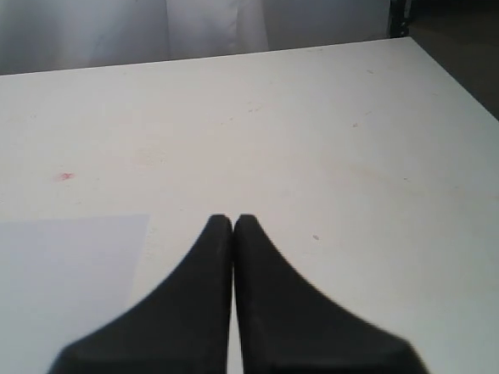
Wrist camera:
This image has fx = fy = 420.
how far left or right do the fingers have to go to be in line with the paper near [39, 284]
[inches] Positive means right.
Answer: -5.7
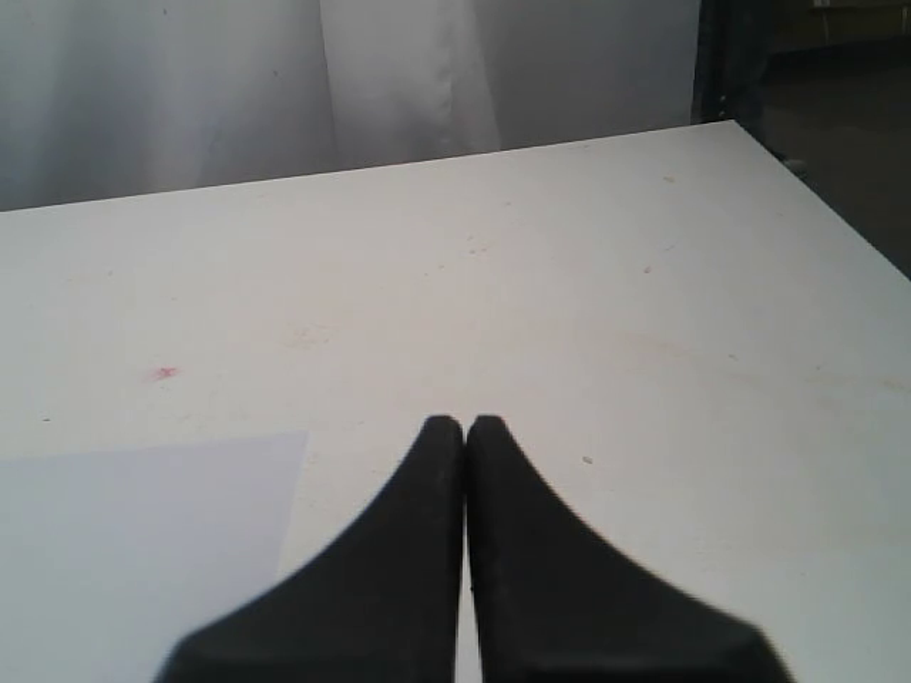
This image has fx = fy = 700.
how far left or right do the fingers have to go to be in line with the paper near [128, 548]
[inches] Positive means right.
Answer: -6.0
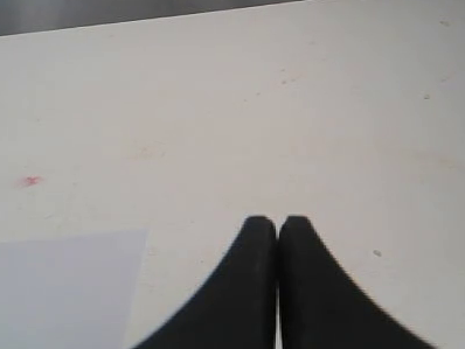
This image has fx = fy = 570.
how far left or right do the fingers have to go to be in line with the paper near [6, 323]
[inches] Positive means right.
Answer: -5.8
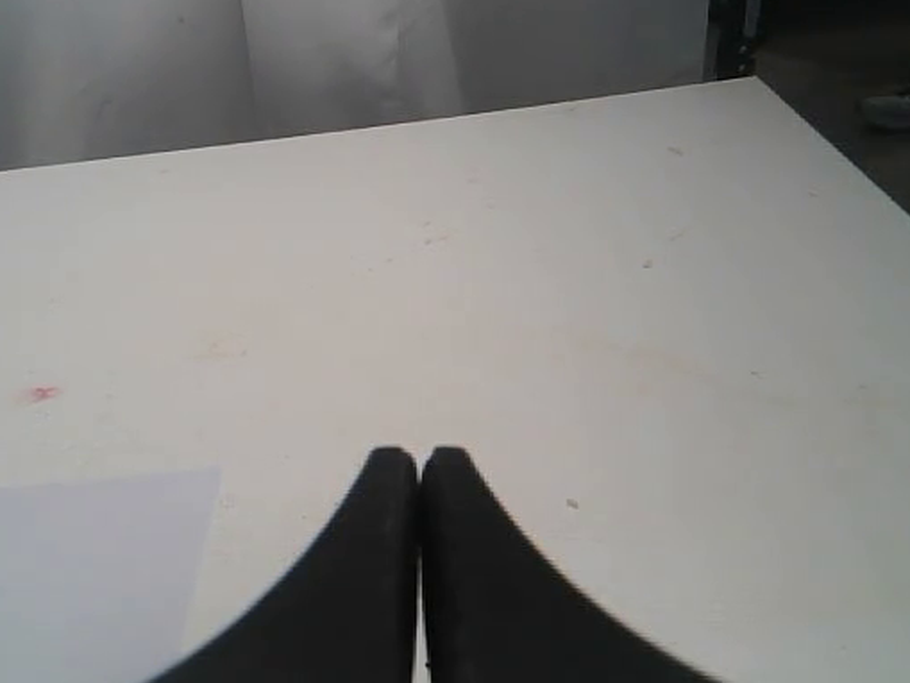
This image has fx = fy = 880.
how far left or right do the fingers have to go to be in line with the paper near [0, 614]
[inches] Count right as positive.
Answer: -5.9
